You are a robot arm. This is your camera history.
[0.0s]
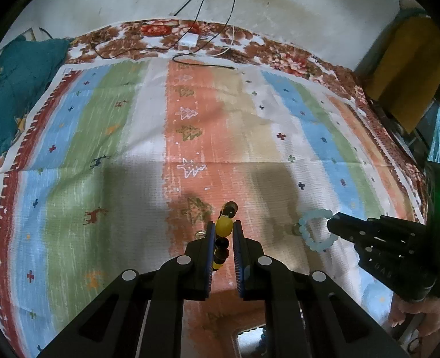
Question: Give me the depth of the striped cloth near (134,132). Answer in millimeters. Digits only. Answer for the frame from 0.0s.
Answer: 271

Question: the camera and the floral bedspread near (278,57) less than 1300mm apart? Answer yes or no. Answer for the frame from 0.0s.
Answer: Yes.

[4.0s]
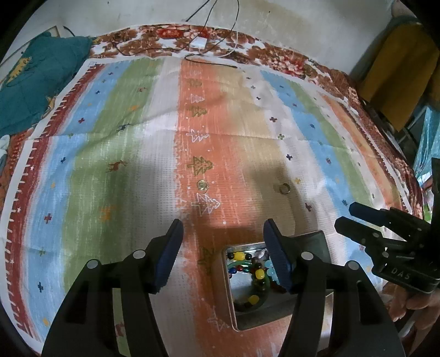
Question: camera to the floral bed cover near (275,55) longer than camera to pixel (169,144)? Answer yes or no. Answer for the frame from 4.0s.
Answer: Yes.

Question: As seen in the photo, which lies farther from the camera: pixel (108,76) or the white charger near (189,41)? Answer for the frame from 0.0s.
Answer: white charger near (189,41)

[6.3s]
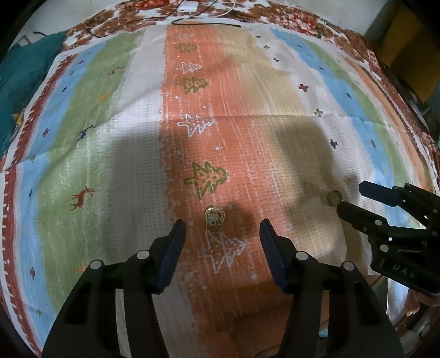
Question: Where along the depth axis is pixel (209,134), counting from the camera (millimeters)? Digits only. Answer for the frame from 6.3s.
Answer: 184

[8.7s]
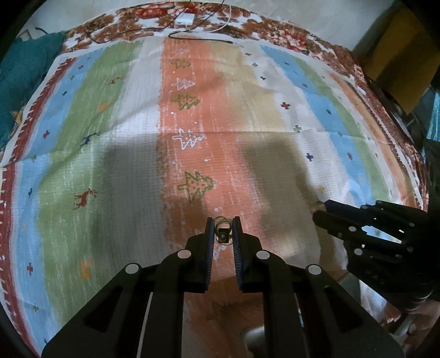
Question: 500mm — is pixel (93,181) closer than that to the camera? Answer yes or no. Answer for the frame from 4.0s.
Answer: Yes.

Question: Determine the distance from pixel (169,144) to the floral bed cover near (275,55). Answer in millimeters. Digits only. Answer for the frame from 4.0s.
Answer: 820

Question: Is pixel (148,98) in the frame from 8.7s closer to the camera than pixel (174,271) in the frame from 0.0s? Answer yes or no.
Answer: No.

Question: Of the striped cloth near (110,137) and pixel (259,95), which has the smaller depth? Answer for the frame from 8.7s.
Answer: striped cloth near (110,137)

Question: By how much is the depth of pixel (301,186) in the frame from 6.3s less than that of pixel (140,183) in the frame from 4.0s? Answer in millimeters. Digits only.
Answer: 55

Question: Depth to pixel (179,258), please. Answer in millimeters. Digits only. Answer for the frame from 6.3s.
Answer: 133

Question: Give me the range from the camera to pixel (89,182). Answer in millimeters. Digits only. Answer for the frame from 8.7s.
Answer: 160

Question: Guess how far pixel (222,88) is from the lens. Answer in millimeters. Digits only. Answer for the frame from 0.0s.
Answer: 409

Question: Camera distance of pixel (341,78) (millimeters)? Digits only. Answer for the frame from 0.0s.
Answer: 759

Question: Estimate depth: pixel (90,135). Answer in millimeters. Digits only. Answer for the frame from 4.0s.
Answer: 248

